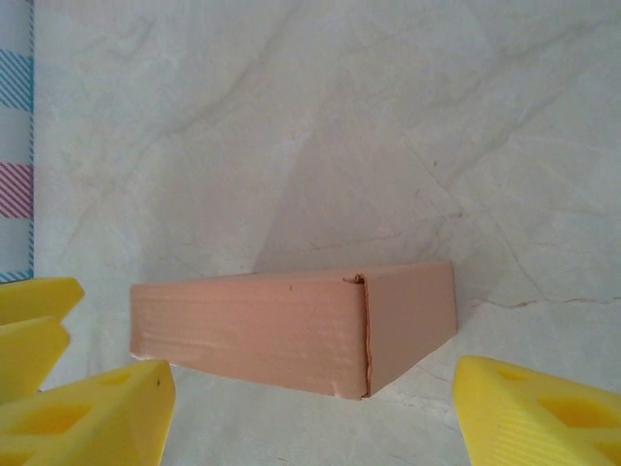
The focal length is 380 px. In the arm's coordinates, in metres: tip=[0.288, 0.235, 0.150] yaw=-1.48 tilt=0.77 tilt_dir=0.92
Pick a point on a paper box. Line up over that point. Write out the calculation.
Paper box: at (331, 332)
Going straight down, the gripper lands at: (400, 335)
Offset right in the image ≈ -0.018 m
Offset up in the image ≈ 0.003 m
Image right, in the arm's axes = (cos(yaw), sin(yaw)) = (cos(-1.48), sin(-1.48)) = (0.091, -0.996)
Image up, in the arm's axes = (-sin(yaw), cos(yaw)) = (0.996, 0.091)
Move = offset right * image right + offset up * image up = -0.018 * (0.091, -0.996) + 0.003 * (0.996, 0.091) = (0.001, 0.018) m
Target = tip + move = (0.288, 0.235) + (0.001, 0.018) = (0.289, 0.253) m
Distance to move = sqrt(0.001^2 + 0.018^2) = 0.018 m
Lined up to begin with (within 0.02 m)? 0.018 < 0.02, so yes
